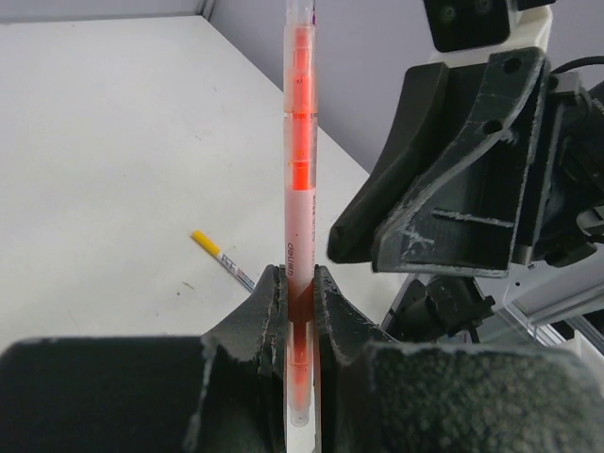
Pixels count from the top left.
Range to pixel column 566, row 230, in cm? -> 25.3 cm
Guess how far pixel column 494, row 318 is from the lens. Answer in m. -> 0.776 m
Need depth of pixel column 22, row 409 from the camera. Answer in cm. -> 3.0 cm
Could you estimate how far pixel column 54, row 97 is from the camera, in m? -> 0.496 m
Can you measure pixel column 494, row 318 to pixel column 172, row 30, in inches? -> 34.8 in
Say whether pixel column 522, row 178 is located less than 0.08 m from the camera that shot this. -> no
